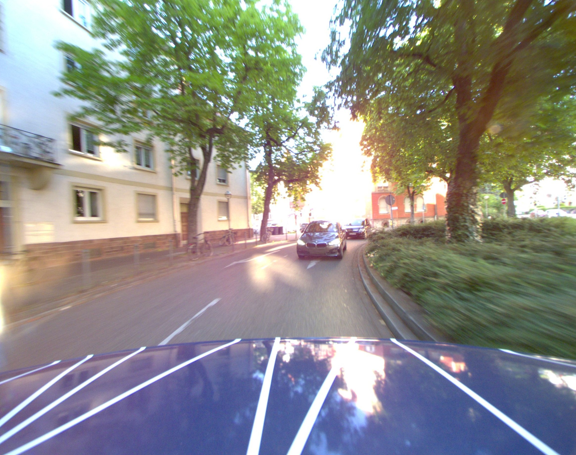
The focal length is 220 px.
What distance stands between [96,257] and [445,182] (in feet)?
52.3

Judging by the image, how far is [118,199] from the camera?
1118 centimetres

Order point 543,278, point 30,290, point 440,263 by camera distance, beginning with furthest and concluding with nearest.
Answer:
point 30,290, point 440,263, point 543,278

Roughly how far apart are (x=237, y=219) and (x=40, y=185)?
1300 cm

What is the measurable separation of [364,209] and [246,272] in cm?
3043

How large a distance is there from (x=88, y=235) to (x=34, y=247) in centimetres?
191

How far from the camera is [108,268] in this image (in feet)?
28.8

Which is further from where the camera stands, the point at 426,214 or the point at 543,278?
the point at 426,214

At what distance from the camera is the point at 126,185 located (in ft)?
38.1

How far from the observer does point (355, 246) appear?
13.9 m

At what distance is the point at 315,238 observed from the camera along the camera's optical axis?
355 inches

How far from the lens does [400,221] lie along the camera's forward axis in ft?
115

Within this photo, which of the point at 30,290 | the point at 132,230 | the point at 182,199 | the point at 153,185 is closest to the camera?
the point at 30,290

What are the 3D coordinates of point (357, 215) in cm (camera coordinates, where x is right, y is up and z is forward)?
(1077, 183, 3566)

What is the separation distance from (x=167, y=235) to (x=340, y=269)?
447 inches

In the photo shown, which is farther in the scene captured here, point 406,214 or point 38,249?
point 406,214

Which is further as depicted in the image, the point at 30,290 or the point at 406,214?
the point at 406,214

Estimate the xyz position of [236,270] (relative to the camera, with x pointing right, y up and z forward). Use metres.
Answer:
(-1.90, -1.55, 8.15)

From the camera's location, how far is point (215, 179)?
1796 cm

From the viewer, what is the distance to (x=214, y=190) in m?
17.8

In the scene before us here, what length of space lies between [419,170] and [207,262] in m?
10.4

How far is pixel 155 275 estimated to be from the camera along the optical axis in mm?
7563

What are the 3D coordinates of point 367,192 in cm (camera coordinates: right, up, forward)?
(1180, 526, 3398)
